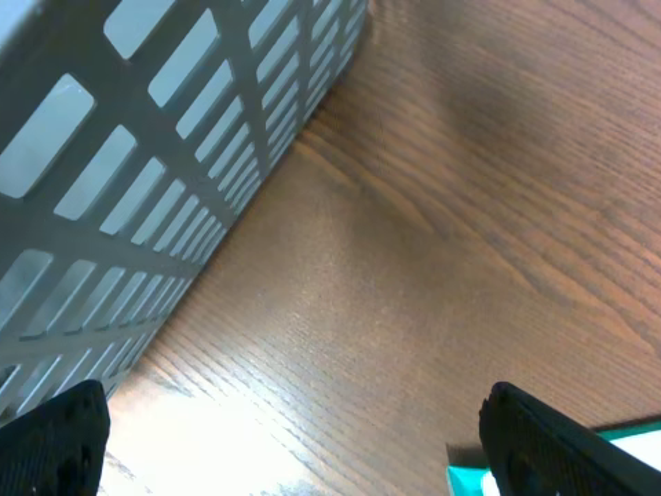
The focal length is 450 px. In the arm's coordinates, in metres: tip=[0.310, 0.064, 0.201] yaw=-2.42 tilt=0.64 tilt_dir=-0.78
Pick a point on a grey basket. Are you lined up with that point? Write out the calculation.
Grey basket: at (2, 241)
Where the gripper would land if lowered vertically: (304, 357)
Error right in the image ≈ -0.063 m
Error up in the image ≈ 0.034 m
Image right, in the arm's axes = (cos(yaw), sin(yaw)) = (cos(-2.42), sin(-2.42)) = (-0.751, -0.661)
Image up, in the arm's axes = (-sin(yaw), cos(yaw)) = (0.661, -0.751)
Move = error right × image right + error up × image up = -0.063 × (-0.751, -0.661) + 0.034 × (0.661, -0.751) = (0.070, 0.016) m
New position = tip + move = (0.310, 0.064) + (0.070, 0.016) = (0.380, 0.080) m
Length of the move = √(0.070² + 0.016²) = 0.072 m
Lined up (within 0.02 m)? 0.072 ≥ 0.02, so no
